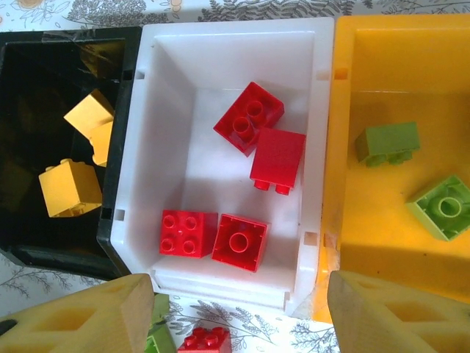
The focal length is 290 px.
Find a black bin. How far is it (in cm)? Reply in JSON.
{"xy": [51, 70], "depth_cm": 24.2}
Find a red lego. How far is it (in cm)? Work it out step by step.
Location: (257, 109)
Opposite edges: (230, 142), (270, 94)
Size in pixels = sqrt((270 - 230)^2 + (142 - 94)^2) = 62 px
Real size ≈ 4.6 cm
Depth = focal length * real size / size in pixels = 290 * 4.6 / 62 = 21.5 cm
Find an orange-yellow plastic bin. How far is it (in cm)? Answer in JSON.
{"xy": [402, 66], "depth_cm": 18.0}
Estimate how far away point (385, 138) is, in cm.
18.6
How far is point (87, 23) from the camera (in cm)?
29.6
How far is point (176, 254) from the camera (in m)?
0.201
